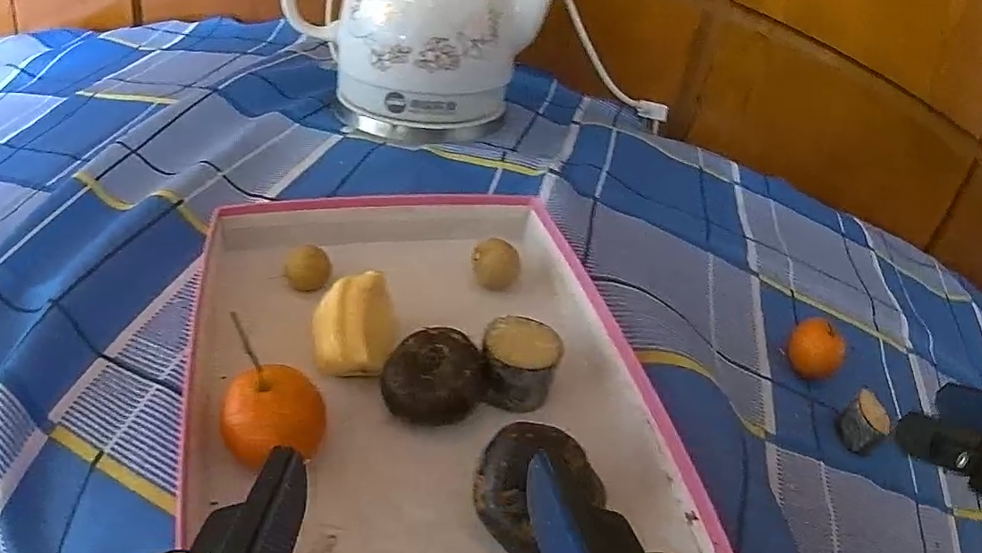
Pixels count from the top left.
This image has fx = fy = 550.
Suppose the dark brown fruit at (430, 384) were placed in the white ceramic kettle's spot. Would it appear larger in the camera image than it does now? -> No.
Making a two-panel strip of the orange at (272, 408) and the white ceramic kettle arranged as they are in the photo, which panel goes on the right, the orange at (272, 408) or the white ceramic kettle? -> The white ceramic kettle.
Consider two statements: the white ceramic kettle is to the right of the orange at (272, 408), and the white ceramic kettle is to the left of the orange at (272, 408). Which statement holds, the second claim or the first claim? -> The first claim.
